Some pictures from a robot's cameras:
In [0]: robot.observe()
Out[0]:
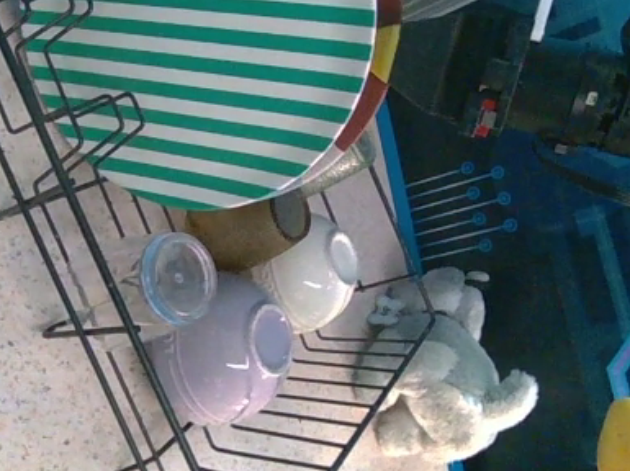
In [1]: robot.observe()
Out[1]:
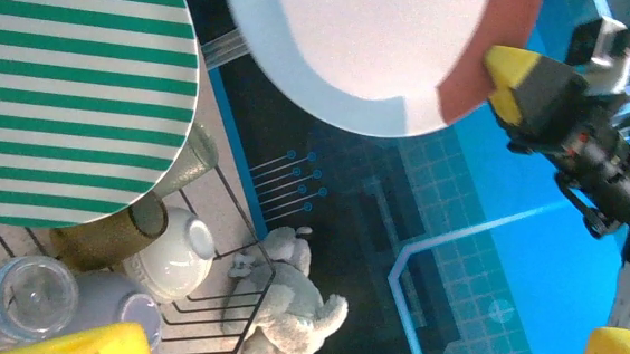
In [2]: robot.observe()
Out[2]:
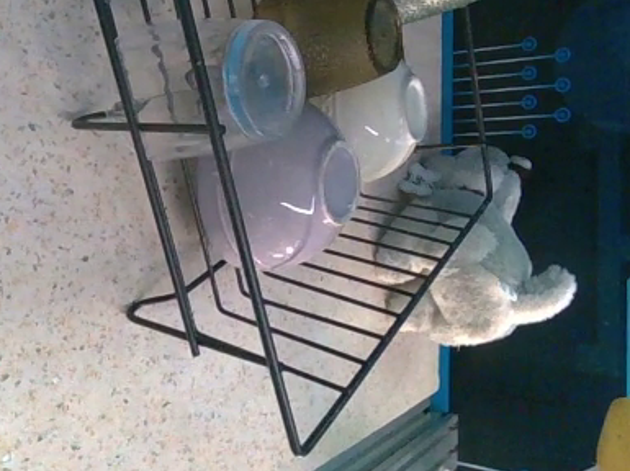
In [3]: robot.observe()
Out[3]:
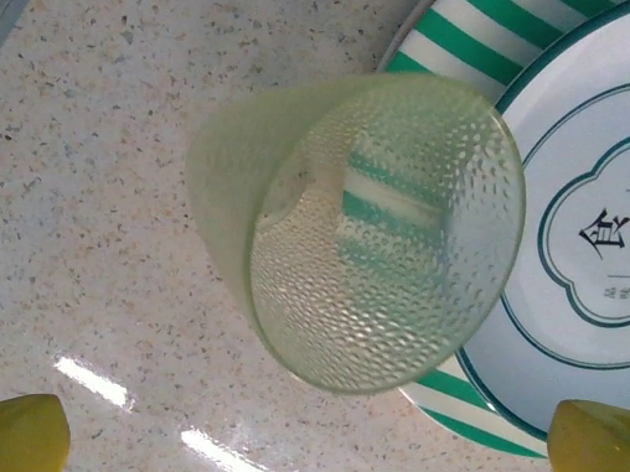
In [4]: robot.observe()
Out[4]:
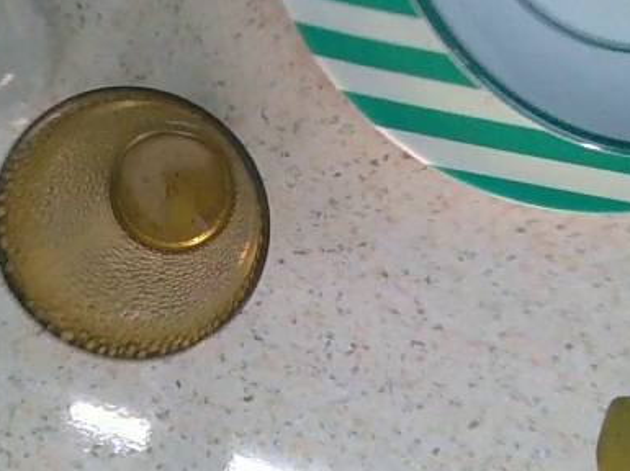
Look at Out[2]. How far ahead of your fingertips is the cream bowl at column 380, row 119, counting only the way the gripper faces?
about 36.7 centimetres
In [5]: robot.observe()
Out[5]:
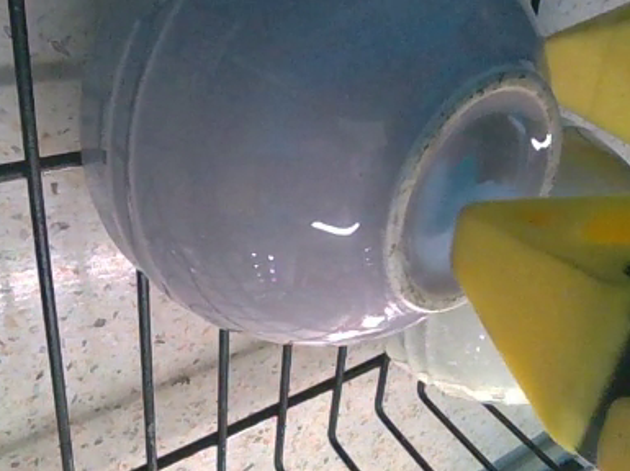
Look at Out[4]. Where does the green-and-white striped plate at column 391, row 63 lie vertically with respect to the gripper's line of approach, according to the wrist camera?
up 1.5 centimetres
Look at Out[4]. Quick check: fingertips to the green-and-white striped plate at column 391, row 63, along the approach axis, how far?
about 14.6 centimetres
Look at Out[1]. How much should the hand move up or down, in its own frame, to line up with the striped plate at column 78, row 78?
up 0.5 centimetres
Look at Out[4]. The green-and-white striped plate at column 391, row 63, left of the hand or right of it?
right
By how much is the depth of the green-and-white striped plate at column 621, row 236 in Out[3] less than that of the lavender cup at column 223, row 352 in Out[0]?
21.6 centimetres
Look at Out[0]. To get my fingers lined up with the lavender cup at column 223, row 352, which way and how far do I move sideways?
left 3.8 centimetres
